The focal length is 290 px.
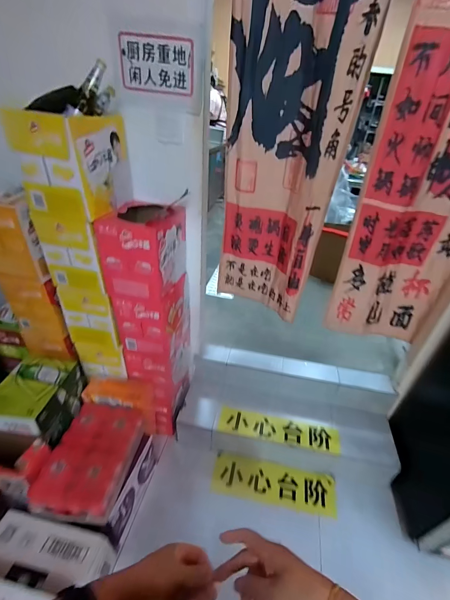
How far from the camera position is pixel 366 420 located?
1558 mm

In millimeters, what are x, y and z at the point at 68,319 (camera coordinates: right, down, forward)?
(-674, 95, 1283)

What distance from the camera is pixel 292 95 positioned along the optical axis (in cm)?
110.3

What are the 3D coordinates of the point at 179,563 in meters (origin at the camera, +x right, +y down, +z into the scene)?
(-0.063, 0.371, 0.371)

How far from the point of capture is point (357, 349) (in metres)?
1.892

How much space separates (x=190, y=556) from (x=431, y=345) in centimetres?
144.2

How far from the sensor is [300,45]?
1017 millimetres

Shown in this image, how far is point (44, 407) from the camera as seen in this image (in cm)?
109.7

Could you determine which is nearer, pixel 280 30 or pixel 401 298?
pixel 280 30

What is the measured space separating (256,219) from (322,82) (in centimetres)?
53.6

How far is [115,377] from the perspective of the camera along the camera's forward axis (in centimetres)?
142.3

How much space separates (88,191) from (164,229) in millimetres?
249

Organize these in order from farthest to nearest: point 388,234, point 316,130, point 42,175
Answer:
1. point 388,234
2. point 316,130
3. point 42,175

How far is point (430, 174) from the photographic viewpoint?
1.122m

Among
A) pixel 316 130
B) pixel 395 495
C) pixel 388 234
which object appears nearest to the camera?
pixel 316 130

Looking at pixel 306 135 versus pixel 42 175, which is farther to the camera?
pixel 306 135

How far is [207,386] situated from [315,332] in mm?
868

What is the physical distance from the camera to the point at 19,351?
1.482 meters

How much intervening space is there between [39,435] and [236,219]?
3.930ft

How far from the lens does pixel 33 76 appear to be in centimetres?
149.4

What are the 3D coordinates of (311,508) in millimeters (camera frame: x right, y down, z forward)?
(443, 1067, 1353)

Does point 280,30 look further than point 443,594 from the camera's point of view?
No

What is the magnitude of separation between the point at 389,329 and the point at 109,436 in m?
1.497
